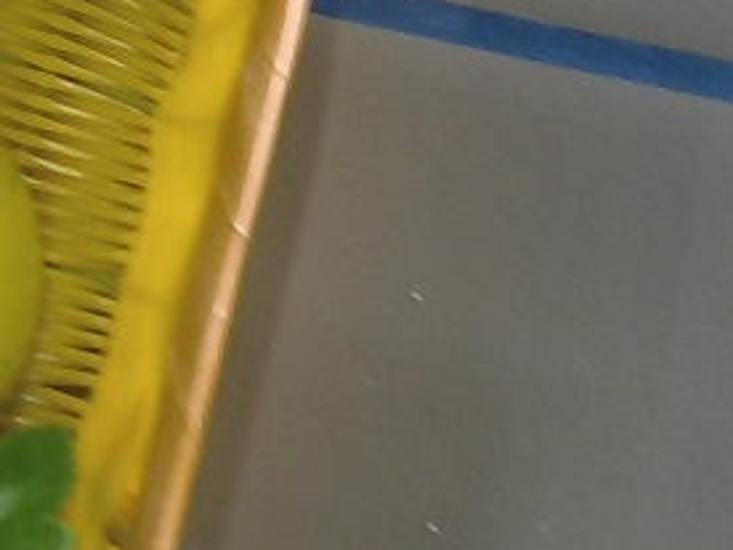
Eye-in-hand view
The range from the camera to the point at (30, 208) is 31 cm.
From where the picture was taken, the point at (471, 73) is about 31 cm away.
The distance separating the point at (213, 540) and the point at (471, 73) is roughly 13 cm.
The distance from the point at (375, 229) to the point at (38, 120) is 9 cm.
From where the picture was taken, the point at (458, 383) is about 31 cm away.
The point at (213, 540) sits 32 cm from the camera.
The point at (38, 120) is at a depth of 31 cm.
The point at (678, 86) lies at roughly 30 cm from the camera.
